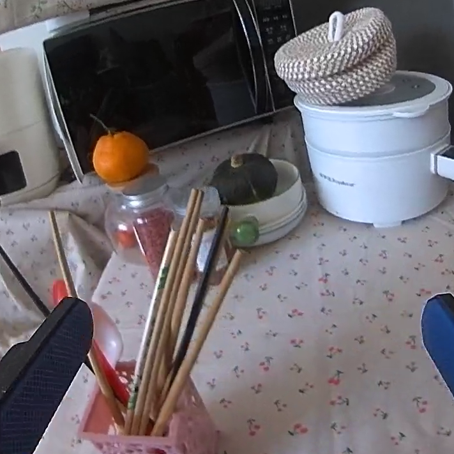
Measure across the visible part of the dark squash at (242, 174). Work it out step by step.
Real size ≈ 7.6 cm
Endpoints: (238, 153), (249, 203)
Size in pixels = √((249 - 238)² + (203 - 153)²) = 51 px
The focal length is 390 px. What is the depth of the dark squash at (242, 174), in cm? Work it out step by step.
Depth = focal length × real size / size in pixels = 390 × 7.6 / 51 = 58.1 cm
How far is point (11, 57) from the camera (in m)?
0.58
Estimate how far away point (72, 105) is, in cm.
57.5
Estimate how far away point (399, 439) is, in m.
0.26
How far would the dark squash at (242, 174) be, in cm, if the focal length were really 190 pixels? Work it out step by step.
Depth = focal length × real size / size in pixels = 190 × 7.6 / 51 = 28.3 cm
